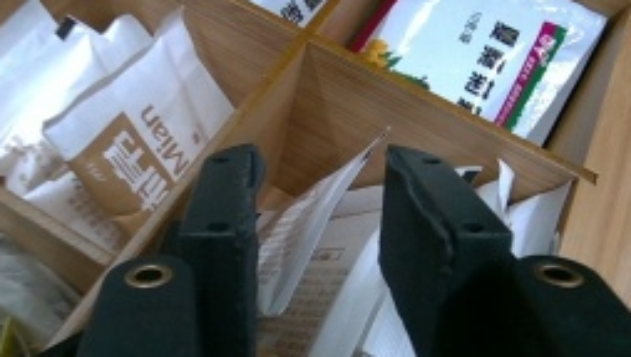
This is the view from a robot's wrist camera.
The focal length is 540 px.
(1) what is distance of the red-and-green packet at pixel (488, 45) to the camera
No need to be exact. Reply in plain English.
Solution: The red-and-green packet at pixel (488, 45) appears at a camera distance of 16 centimetres.
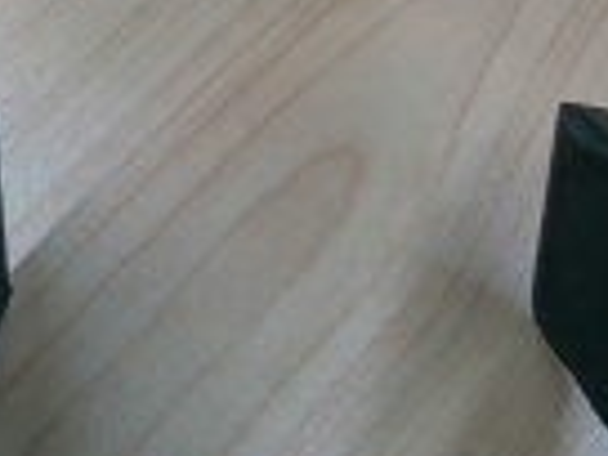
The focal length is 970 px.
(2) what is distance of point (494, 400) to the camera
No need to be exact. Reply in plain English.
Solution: Point (494, 400) appears at a camera distance of 11 centimetres.
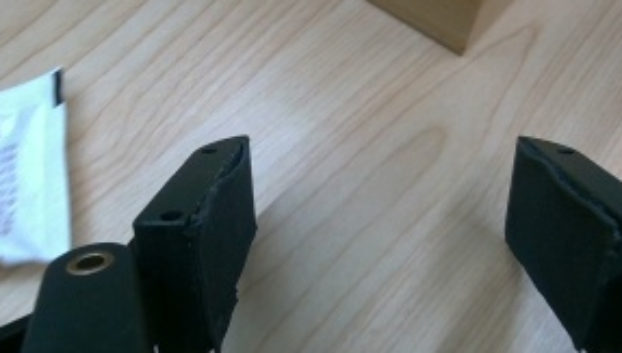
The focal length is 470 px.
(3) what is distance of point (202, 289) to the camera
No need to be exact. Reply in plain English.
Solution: Point (202, 289) appears at a camera distance of 7 centimetres.
